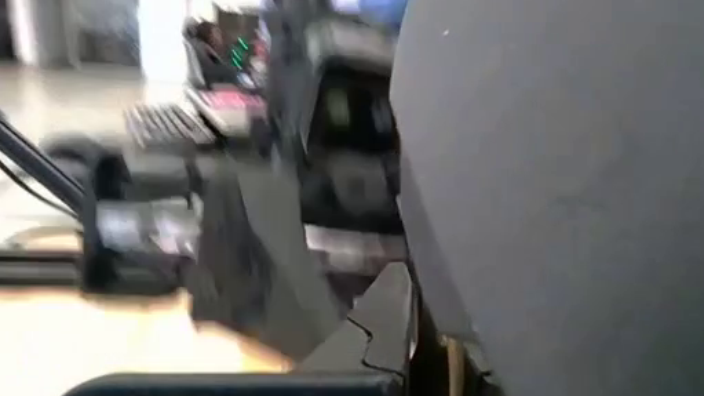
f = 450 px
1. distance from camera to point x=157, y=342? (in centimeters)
47.7
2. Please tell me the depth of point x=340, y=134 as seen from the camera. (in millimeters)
188
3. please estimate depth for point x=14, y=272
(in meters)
0.550
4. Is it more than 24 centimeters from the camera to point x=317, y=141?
No.
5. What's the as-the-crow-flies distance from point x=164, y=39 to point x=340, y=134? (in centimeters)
368.9
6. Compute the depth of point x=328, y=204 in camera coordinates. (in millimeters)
181
